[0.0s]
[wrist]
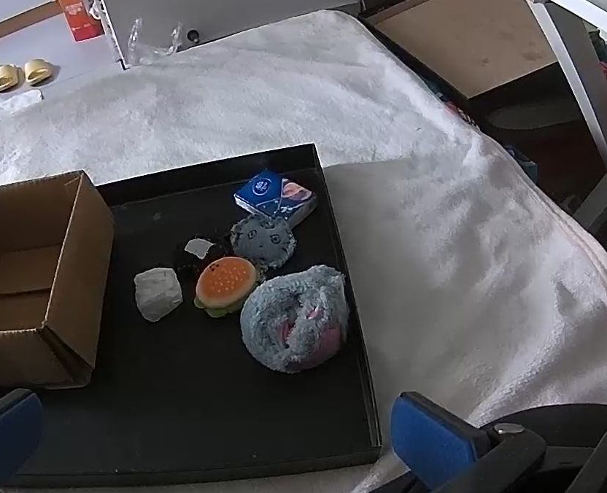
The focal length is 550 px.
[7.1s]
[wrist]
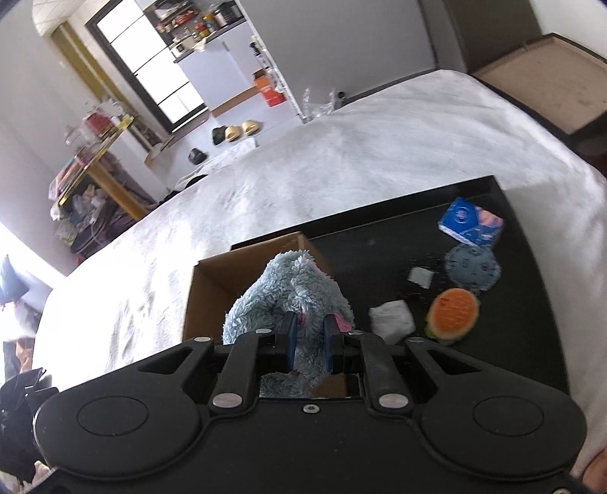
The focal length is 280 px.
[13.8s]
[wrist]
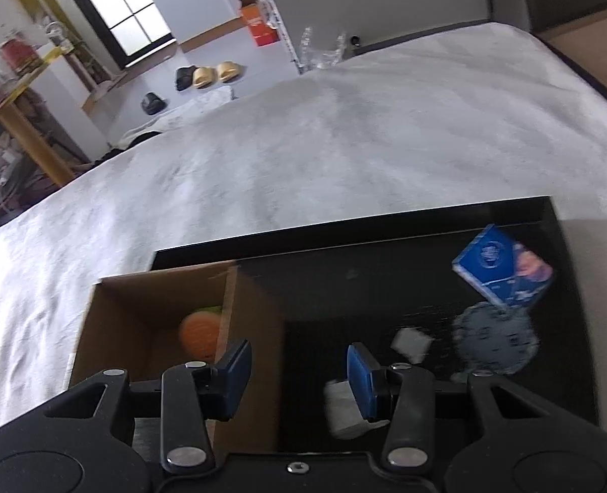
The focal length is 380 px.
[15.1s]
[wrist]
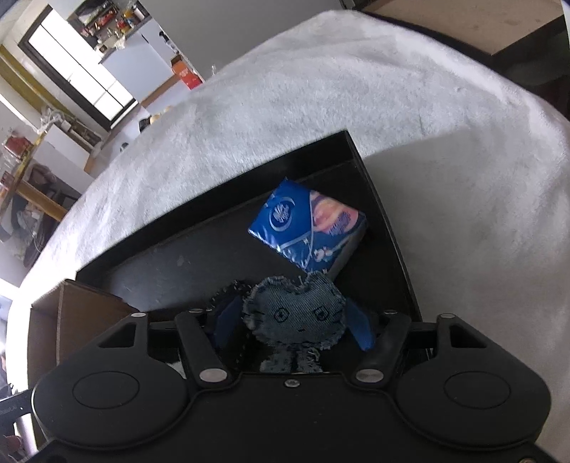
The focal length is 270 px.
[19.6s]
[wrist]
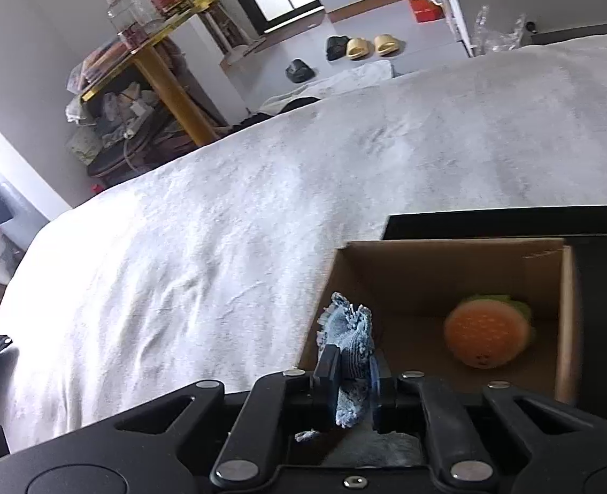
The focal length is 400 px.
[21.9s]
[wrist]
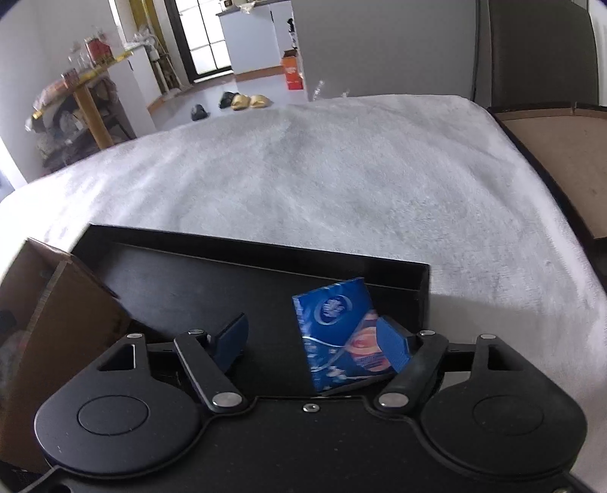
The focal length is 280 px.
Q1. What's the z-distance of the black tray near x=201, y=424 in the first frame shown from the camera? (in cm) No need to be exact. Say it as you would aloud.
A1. Thirty-nine centimetres

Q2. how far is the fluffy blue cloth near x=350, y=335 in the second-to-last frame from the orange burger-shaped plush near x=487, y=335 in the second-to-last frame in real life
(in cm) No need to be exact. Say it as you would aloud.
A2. Thirteen centimetres

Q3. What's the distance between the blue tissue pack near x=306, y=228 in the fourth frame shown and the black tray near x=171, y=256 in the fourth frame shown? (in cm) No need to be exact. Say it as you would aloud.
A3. Fifteen centimetres

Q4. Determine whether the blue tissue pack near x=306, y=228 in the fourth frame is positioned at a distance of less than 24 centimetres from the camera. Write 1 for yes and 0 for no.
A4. 1

